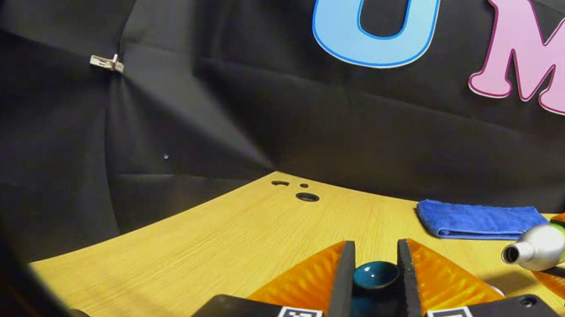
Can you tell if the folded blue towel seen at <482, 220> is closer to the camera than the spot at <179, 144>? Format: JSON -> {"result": true}
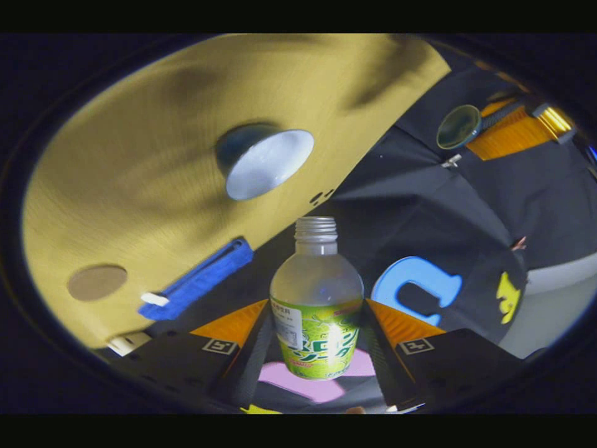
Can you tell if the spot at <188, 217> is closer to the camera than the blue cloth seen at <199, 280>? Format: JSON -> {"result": true}
